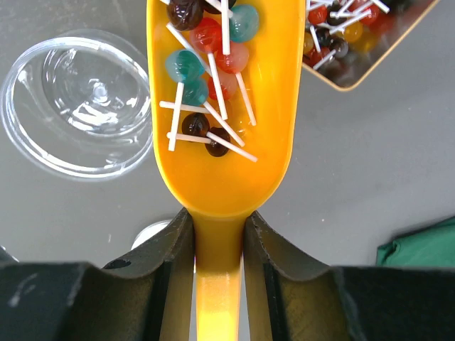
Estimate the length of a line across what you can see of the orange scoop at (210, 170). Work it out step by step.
Actual size: about 5.3 cm
Endpoints: (160, 170), (285, 170)
Size in the image = 285 - 160 = 125 px
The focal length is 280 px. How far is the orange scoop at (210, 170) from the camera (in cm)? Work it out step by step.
Distance from the camera = focal length * actual size / size in the image = 280 * 5.3 / 125 = 11.9 cm
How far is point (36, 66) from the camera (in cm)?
19.0
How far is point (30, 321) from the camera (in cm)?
2.9
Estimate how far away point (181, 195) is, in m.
0.119
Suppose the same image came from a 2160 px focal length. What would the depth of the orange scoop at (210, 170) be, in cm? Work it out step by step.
Distance from the camera = focal length * actual size / size in the image = 2160 * 5.3 / 125 = 91.6 cm
